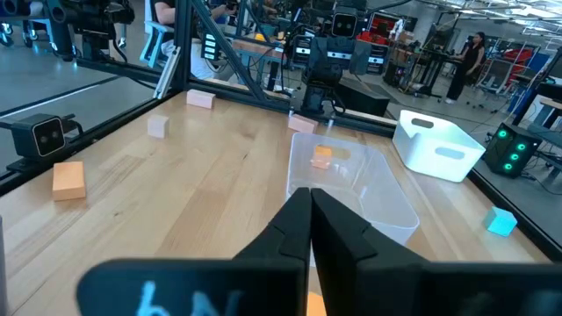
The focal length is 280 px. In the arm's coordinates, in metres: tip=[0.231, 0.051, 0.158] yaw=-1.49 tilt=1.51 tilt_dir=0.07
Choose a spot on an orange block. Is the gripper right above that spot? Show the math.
Orange block: at (68, 183)
Where the gripper would land: below the image
Error right in the image ~ -0.233 m
Error up in the image ~ 0.188 m
Image right, in the arm's axes = (cos(yaw), sin(yaw)) = (cos(-1.49), sin(-1.49)) = (0.081, -0.997)
Image up, in the arm's axes = (-sin(yaw), cos(yaw)) = (0.997, 0.081)
Move = error right * image right + error up * image up = -0.233 * (0.081, -0.997) + 0.188 * (0.997, 0.081) = (0.169, 0.248) m
Goal = tip + move = (0.231, 0.051) + (0.169, 0.248) = (0.400, 0.299) m
Length of the move = sqrt(0.169**2 + 0.248**2) = 0.300 m
Lined up (within 0.02 m)? 0.300 >= 0.02, so no
